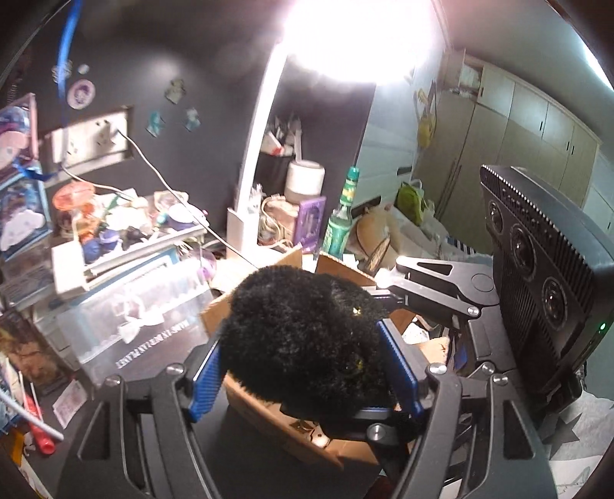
What's the front-to-back distance from the surface at <349, 189> to the surface at <414, 136>, relative to the camera?
A) 1156 millimetres
B) 686 millimetres
Answer:
A) 1156 millimetres
what depth is the surface at <337, 245> at
A) 318 millimetres
B) 488 millimetres
Answer:
B) 488 millimetres
What is the distance between the camera and the surface at <142, 421>?
A) 354 millimetres
B) 200 millimetres
Answer:
B) 200 millimetres
